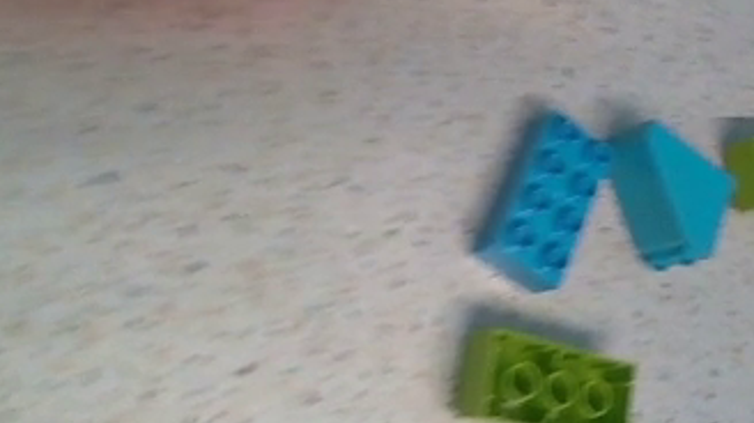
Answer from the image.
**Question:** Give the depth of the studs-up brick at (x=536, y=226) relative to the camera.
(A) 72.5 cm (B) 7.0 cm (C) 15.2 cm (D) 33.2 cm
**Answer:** (D) 33.2 cm

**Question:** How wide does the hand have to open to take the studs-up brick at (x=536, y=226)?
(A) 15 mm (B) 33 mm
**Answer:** (B) 33 mm

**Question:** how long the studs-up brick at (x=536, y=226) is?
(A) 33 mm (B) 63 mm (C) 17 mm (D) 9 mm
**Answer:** (B) 63 mm

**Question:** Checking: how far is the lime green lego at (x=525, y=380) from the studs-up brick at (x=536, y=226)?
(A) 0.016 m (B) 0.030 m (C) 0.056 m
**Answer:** (C) 0.056 m

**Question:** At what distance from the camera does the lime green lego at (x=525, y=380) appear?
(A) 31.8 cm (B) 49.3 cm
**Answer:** (A) 31.8 cm

